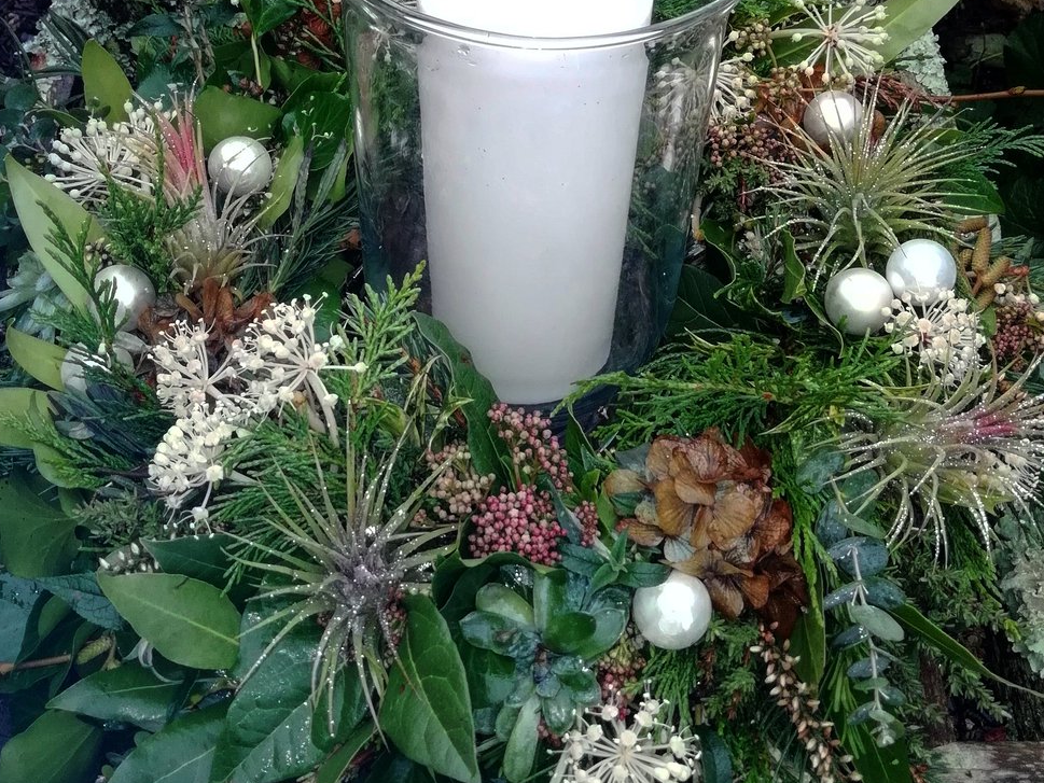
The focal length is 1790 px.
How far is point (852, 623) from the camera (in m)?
0.663
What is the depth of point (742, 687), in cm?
67.1
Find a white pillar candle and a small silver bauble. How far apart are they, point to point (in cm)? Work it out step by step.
White pillar candle: pixel (530, 143), depth ≈ 64.9 cm
Small silver bauble: pixel (672, 611), depth ≈ 65.8 cm
Offset in the image plane ≈ 17.9 cm
Depth offset = 65.8 − 64.9 = 0.9 cm
Distance = √(offset in the image plane² + depth offset²) = √(17.9² + 0.9²) = 17.9 cm
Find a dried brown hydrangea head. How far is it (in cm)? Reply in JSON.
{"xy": [718, 522], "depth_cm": 66.4}
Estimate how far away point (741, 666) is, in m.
0.680
